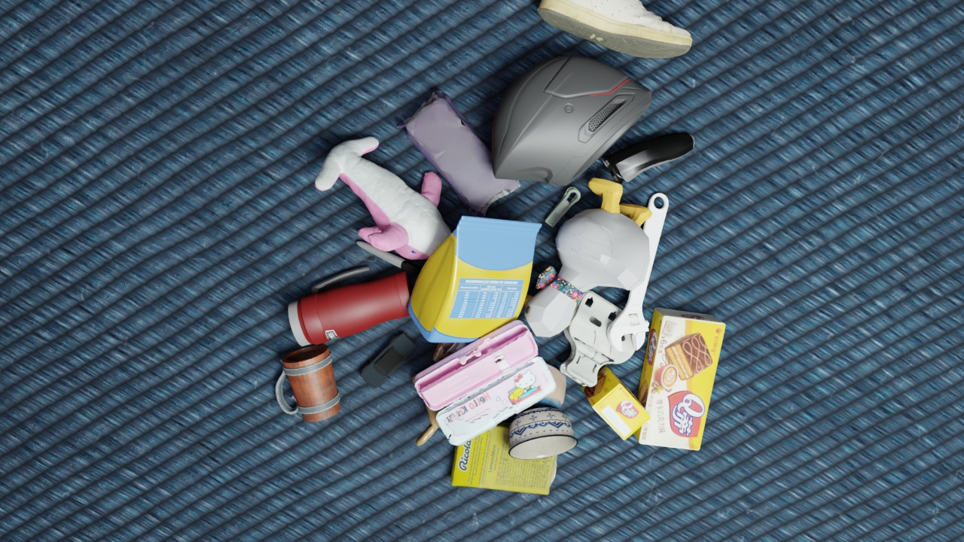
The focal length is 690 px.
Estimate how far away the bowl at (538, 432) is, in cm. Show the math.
Edges: (508, 438), (576, 439)
True span across the line of sight ≈ 11.3 cm
Span in the image = √((576 - 508)² + (439 - 438)²) = 68 px
Depth = focal length · true span / span in the image = 690 · 11.3 / 68 = 114.7 cm
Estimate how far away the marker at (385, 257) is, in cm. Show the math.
Edges: (356, 243), (419, 271)
True span across the line of sight ≈ 11.5 cm
Span in the image = √((419 - 356)² + (271 - 243)²) = 69 px
Depth = focal length · true span / span in the image = 690 · 11.5 / 69 = 115.0 cm
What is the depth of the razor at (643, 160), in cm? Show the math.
Edges: (609, 172), (690, 134)
True span across the line of sight ≈ 14.5 cm
Span in the image = √((690 - 609)² + (172 - 134)²) = 89 px
Depth = focal length · true span / span in the image = 690 · 14.5 / 89 = 112.4 cm
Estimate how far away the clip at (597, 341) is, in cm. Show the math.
Edges: (620, 308), (573, 381)
True span across the line of sight ≈ 14.7 cm
Span in the image = √((620 - 573)² + (381 - 308)²) = 87 px
Depth = focal length · true span / span in the image = 690 · 14.7 / 87 = 116.6 cm
